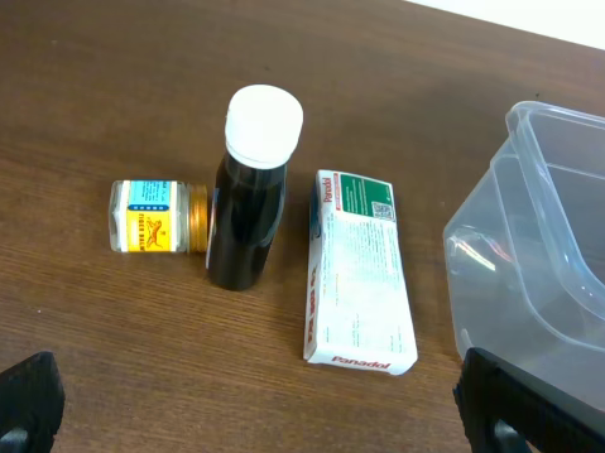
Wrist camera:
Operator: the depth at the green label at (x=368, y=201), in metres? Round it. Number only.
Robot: 0.26
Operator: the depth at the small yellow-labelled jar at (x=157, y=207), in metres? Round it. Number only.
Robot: 0.21
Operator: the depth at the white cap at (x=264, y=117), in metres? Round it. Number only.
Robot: 0.16
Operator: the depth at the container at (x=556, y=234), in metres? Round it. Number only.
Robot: 0.17
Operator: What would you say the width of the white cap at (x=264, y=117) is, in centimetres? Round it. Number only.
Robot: 3
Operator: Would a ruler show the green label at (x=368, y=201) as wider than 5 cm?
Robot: No
